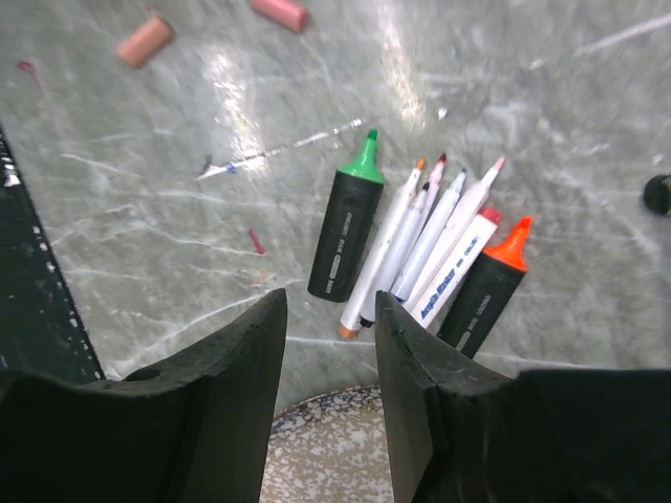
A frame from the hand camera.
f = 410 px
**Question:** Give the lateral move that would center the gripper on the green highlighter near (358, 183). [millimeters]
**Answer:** 12 millimeters right.

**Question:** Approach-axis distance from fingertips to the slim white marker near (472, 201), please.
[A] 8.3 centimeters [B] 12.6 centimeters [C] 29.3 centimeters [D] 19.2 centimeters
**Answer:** A

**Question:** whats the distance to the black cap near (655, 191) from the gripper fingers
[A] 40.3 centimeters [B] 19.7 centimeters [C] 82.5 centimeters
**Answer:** B

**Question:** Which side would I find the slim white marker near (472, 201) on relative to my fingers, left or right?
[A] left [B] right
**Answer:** B

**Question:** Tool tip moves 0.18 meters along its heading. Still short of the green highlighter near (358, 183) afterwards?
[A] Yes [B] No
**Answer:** B

